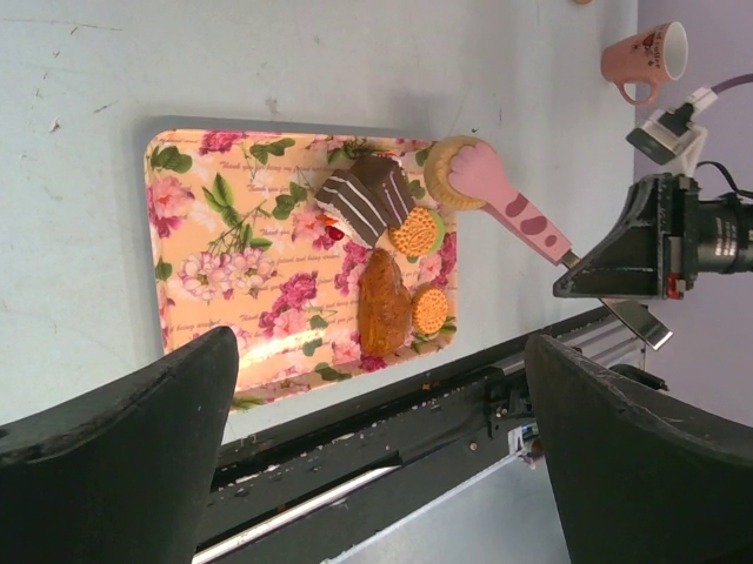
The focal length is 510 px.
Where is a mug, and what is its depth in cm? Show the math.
Pixel: (642, 59)
Endpoints: (636, 34), (658, 89)
Apparent size = √((658 - 636)² + (89 - 34)²) = 59 px
True size ≈ 7.5 cm
Distance from the camera = focal length × true size / apparent size = 510 × 7.5 / 59 = 64.8 cm
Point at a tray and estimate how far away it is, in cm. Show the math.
Pixel: (247, 257)
Endpoints: (300, 134), (300, 391)
Apparent size = 391 - 134 = 257 px
True size ≈ 21.5 cm
Distance from the camera = focal length × true size / apparent size = 510 × 21.5 / 257 = 42.7 cm
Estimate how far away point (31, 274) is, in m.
0.314
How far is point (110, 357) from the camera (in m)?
0.348
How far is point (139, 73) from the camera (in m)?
0.340
